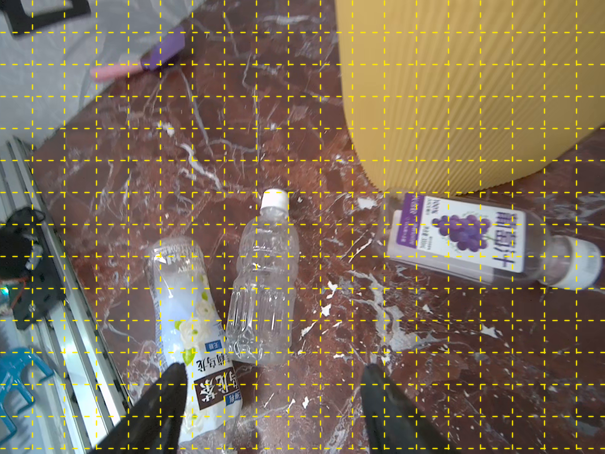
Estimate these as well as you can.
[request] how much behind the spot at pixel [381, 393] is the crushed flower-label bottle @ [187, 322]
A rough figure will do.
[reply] 143 mm
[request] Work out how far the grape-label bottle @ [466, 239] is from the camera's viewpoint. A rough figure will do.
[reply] 241 mm
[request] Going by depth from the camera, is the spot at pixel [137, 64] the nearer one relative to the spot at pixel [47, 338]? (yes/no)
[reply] no
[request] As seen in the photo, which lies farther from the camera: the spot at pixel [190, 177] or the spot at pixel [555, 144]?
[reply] the spot at pixel [190, 177]
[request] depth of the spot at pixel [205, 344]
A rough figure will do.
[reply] 220 mm
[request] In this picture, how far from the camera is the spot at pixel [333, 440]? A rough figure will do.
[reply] 231 mm
